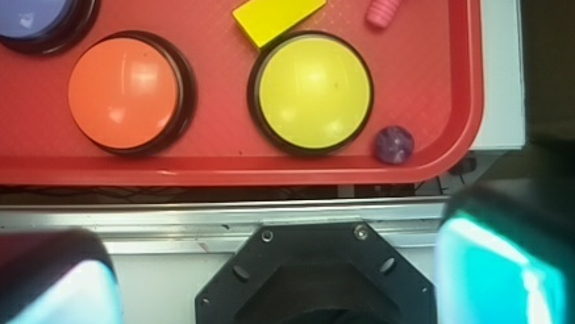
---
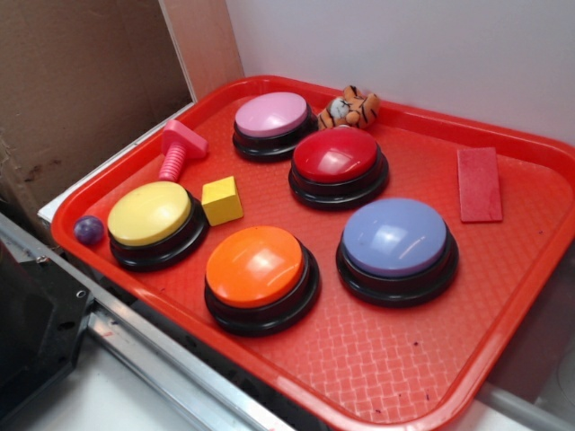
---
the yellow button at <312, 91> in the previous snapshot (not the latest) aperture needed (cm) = 7.7
